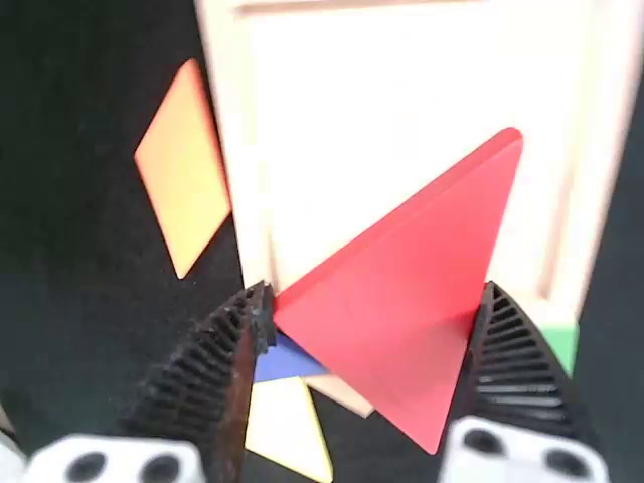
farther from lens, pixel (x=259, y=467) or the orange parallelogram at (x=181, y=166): pixel (x=259, y=467)
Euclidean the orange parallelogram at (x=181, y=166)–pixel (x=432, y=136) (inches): 3
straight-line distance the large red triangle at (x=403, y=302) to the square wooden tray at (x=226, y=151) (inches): 3
